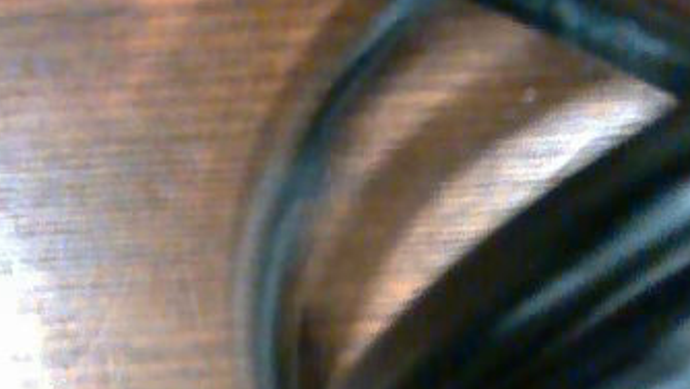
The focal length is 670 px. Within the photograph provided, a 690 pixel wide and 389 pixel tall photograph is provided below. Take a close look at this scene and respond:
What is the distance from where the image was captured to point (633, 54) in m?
0.071

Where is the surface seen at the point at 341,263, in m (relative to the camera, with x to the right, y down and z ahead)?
(0.000, 0.009, 0.081)

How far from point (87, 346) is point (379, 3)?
0.183 ft

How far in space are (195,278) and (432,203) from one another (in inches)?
1.19

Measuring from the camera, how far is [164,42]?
70 millimetres

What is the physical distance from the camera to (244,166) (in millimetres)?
76

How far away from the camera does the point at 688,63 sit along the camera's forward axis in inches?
2.84

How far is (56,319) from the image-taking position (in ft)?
0.273

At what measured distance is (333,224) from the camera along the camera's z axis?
7.9 centimetres

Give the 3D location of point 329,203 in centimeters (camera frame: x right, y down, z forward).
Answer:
(-0.2, 0.1, 7.8)

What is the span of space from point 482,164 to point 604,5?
0.79 inches

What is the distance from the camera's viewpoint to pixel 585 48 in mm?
71

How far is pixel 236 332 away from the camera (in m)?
0.085

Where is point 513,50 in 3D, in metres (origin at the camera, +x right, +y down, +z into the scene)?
(0.018, -0.015, 0.072)

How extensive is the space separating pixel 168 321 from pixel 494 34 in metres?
0.052

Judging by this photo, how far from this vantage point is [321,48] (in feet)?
0.233

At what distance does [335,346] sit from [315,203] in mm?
21
